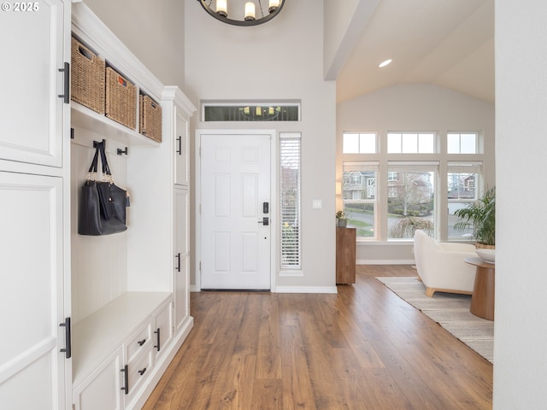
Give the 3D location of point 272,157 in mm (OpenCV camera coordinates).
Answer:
(-17, -631, 3898)

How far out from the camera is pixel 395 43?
366cm

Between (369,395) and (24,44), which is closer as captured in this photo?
(24,44)

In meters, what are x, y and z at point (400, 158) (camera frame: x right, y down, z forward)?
(2.46, -0.90, 5.69)

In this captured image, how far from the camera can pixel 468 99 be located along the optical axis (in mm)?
5699

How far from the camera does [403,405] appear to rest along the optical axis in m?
1.77

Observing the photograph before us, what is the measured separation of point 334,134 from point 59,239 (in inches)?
131

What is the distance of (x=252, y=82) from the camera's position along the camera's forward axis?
3.87 meters

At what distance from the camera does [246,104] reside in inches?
157

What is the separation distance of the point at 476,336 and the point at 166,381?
265 centimetres

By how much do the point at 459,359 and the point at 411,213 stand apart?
3851mm

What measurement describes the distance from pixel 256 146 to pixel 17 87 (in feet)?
9.91

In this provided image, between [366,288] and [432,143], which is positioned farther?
[432,143]

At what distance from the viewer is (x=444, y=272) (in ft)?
12.0

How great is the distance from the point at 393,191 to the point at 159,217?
4.71 metres

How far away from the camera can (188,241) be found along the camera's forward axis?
2812 millimetres

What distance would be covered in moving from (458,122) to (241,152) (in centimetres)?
451

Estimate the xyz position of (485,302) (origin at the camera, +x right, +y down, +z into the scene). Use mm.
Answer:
(2176, 1007, 3016)

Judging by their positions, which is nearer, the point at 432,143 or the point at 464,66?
the point at 464,66

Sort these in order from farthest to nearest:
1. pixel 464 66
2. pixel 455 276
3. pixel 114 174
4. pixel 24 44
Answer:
pixel 464 66 → pixel 455 276 → pixel 114 174 → pixel 24 44

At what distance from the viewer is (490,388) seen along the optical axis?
75.5 inches

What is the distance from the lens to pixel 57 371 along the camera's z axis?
113 centimetres

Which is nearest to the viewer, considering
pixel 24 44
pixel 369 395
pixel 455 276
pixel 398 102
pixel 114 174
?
pixel 24 44
